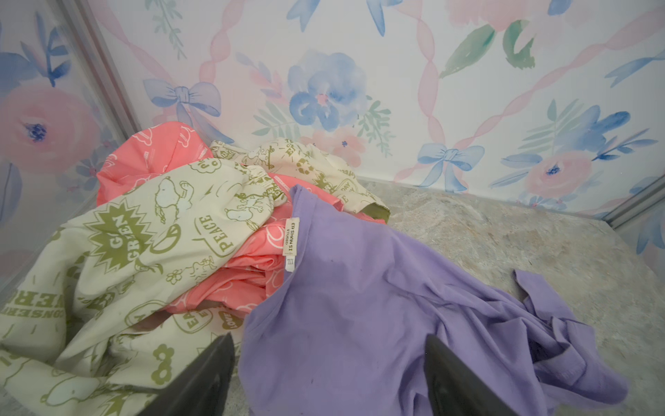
sideways offset the cloth at (359, 306) vs gripper
I need it in meters.
right: 0.037

